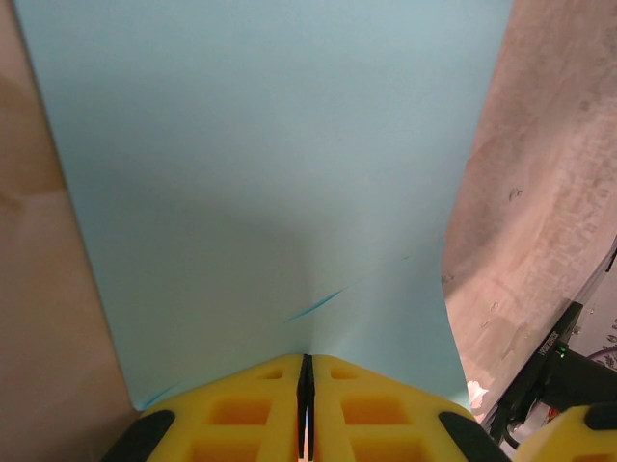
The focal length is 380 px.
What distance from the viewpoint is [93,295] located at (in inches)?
2.08

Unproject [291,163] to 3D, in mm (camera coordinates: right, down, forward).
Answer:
(-2, -13, 68)

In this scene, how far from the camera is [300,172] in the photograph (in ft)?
0.232

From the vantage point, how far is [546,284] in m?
0.279

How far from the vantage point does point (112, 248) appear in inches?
2.06

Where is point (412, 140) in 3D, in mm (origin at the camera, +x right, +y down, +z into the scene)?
(27, -23, 92)

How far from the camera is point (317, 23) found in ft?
0.202

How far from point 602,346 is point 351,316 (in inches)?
28.62

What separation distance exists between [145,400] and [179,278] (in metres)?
0.023

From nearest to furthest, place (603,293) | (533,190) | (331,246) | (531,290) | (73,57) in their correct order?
(73,57) < (331,246) < (533,190) < (531,290) < (603,293)

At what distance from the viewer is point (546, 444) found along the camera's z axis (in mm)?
94

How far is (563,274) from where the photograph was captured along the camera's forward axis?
1.050 ft

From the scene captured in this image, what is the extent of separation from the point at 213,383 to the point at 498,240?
0.467 feet

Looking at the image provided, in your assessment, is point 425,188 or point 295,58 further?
point 425,188

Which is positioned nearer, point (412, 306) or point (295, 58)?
point (295, 58)

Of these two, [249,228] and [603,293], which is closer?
[249,228]

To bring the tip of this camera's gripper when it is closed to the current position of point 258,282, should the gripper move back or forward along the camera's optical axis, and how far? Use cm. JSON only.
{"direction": "back", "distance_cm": 2.0}

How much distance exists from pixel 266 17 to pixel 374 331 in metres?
0.089

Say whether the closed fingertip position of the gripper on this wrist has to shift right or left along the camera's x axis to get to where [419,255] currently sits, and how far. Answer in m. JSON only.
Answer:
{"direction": "right", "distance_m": 0.035}

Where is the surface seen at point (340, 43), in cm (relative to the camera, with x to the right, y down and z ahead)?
(0.7, -3.3, 6.6)

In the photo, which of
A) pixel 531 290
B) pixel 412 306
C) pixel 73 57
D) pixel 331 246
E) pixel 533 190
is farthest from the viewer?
pixel 531 290

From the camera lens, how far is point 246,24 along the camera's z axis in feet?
0.176

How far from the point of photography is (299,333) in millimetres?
89

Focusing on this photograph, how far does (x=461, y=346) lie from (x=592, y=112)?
0.143 m

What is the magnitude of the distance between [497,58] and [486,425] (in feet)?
1.150

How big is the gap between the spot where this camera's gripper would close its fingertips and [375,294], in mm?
29

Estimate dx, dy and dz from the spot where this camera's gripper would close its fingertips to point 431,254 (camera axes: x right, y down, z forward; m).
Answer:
(0.041, -0.028, 0.028)
